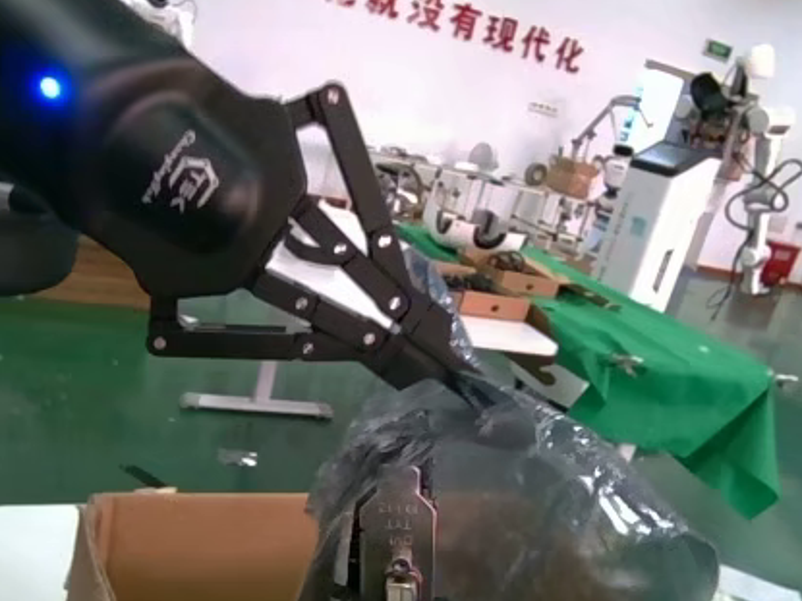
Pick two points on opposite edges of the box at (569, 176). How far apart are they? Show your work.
True size ≈ 36.9 cm
Opposite edges: (547, 170), (592, 183)
Size in the image = √((592 - 547)² + (183 - 170)²) = 47 px
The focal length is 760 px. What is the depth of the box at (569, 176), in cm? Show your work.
Depth = focal length · true size / size in the image = 760 · 36.9 / 47 = 596.7 cm
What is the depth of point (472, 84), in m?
6.972
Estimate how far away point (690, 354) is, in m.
1.829
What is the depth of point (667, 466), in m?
3.105
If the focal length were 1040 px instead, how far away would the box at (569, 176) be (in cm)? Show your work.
Depth = focal length · true size / size in the image = 1040 · 36.9 / 47 = 816.5 cm
